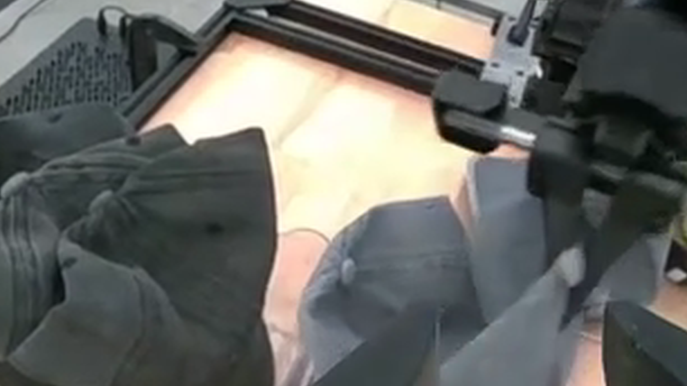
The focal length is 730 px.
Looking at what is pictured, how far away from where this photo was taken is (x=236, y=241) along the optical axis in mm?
462

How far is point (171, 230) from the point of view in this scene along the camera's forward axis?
0.456m

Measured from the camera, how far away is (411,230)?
0.440m

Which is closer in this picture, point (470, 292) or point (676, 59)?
point (676, 59)

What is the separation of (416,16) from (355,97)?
7.48 inches

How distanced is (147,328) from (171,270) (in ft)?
0.201

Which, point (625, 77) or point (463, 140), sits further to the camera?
point (463, 140)

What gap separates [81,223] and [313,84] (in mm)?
398

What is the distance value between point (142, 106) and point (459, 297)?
0.412m

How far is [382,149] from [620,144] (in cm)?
42.8

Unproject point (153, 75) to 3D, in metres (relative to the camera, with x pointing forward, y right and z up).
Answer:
(0.748, -0.183, 0.116)

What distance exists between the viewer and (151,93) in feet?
2.396

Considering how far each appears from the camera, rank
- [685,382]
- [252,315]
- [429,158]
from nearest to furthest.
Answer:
[685,382] → [252,315] → [429,158]

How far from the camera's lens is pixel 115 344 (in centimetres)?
38.6

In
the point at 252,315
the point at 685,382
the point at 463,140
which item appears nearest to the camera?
the point at 685,382

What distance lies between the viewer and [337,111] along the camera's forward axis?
765 millimetres

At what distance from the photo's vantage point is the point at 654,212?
1.032 ft

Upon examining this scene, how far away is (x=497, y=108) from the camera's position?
1.154ft

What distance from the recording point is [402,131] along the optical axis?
0.755 meters

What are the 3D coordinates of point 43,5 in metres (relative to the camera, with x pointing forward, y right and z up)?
(2.279, -0.871, 0.553)

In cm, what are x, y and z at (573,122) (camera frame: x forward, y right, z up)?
(33.1, 10.8, 3.3)

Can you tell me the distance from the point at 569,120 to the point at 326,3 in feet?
2.069
